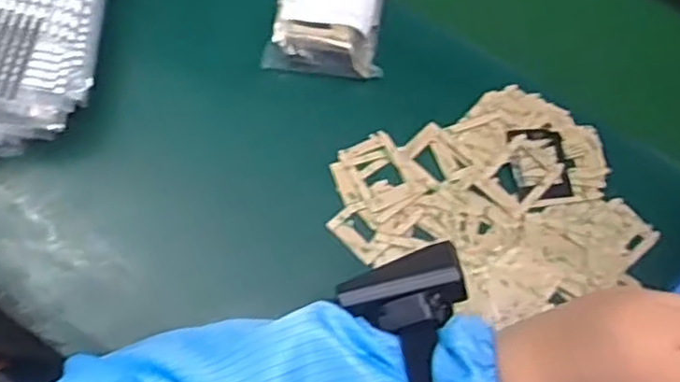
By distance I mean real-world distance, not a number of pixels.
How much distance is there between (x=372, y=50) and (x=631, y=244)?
8.89 inches

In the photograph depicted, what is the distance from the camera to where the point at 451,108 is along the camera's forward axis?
52.4 cm

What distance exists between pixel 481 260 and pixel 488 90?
0.440ft

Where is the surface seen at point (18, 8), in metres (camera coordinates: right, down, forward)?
(-0.213, -0.119, 0.463)

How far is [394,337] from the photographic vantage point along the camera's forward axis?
375mm

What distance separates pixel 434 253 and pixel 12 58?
11.53 inches

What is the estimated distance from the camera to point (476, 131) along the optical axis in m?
0.521

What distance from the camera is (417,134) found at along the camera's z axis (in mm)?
515

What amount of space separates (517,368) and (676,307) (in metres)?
0.075

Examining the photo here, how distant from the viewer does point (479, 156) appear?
0.511 metres

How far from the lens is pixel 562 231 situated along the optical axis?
49.0cm

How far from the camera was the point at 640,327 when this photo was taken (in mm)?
317

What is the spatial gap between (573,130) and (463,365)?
25.0cm

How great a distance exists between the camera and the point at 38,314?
1.404 feet

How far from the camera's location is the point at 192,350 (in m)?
0.354

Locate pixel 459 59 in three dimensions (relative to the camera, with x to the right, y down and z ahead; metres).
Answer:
(0.087, -0.097, 0.551)

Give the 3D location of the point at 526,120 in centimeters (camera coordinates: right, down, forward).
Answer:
(13.2, -4.9, 52.8)
